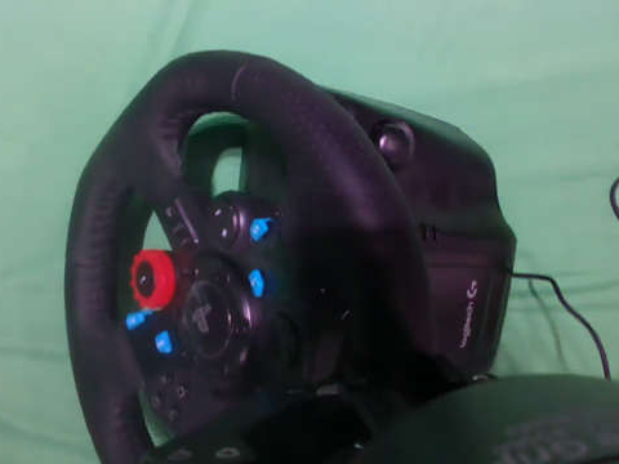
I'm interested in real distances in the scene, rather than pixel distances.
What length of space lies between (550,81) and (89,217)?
0.358 meters

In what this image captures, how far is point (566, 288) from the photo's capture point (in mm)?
493

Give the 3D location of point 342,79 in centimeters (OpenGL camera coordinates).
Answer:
(2.5, 11.7, -44.9)

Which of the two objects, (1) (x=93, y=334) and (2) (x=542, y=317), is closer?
(1) (x=93, y=334)

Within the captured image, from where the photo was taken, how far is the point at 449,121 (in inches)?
18.16

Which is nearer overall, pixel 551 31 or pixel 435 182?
pixel 435 182

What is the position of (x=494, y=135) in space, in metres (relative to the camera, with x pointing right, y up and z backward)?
(0.147, 0.076, -0.466)

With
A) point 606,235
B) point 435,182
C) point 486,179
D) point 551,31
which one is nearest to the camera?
point 435,182

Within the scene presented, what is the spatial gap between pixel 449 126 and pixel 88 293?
0.267 metres

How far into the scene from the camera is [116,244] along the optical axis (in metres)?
0.374

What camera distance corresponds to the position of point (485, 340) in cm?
41.5

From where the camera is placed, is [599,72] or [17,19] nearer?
[17,19]

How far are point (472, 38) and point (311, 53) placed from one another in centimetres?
12.5

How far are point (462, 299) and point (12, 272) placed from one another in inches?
13.41

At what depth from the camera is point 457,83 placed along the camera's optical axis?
0.457 meters

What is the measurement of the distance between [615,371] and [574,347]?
0.045 meters

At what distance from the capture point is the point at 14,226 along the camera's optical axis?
44.9 cm

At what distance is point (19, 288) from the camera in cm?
45.8

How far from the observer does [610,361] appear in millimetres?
507

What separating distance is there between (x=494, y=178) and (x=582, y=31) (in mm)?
147

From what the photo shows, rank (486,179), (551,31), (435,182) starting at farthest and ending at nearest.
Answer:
1. (551,31)
2. (486,179)
3. (435,182)

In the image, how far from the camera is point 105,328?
1.240 ft

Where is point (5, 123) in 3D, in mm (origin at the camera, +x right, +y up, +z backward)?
(-228, 82, -436)
